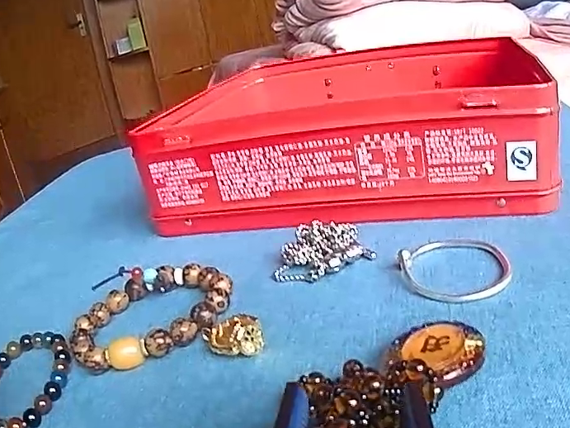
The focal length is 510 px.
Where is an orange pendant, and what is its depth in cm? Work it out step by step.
Position in the image: (435, 348)
Opposite edges: (408, 331), (478, 368)
Size in pixels = √((478 − 408)² + (368 − 331)²) = 79 px
True size ≈ 2.7 cm
Depth = focal length × true size / size in pixels = 510 × 2.7 / 79 = 17.4 cm
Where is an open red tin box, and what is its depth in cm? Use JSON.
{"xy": [352, 155], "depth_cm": 25.5}
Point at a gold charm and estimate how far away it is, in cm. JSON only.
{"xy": [234, 336], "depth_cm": 18.9}
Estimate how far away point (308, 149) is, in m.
0.257
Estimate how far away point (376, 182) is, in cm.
26.0
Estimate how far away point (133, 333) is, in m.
0.214
